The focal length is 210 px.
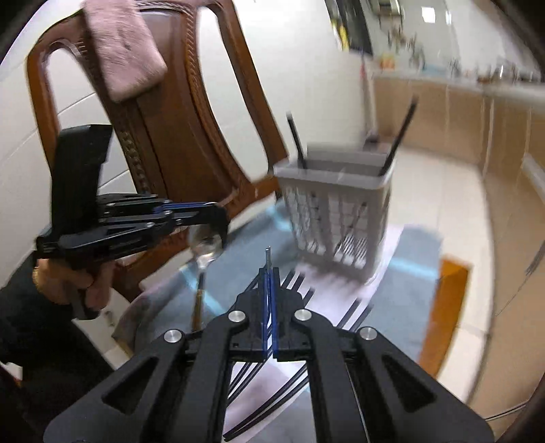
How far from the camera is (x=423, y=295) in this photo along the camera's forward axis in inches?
8.16

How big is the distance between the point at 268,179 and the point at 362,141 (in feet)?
5.142

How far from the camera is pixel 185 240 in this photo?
1.061ft

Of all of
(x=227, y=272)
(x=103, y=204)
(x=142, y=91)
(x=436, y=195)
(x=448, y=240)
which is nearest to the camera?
(x=103, y=204)

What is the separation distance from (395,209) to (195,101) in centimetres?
111.3

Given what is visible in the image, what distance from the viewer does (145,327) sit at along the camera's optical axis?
0.880 ft

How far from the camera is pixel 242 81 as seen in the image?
13.28 inches

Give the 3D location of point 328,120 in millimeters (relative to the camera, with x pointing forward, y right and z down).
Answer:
(1200, 378, -648)

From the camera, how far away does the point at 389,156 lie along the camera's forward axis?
0.199m

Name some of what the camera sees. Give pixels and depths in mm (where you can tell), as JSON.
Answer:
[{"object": "metal spoon", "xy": [206, 250], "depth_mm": 194}, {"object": "carved wooden chair", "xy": [164, 112], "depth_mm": 264}, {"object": "pink fluffy cloth", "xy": [124, 48]}]

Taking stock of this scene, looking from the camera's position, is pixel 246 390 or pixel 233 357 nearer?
pixel 233 357

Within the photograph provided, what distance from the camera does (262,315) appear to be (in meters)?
0.083

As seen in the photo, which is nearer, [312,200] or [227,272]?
[312,200]

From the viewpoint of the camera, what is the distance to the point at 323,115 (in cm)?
114.9

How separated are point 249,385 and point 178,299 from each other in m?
0.193

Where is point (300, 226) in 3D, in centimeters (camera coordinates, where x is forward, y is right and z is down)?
(29.5, 4.3, 0.7)

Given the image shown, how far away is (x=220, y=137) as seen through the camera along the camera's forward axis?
331 millimetres

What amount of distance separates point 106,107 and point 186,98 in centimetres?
13.5
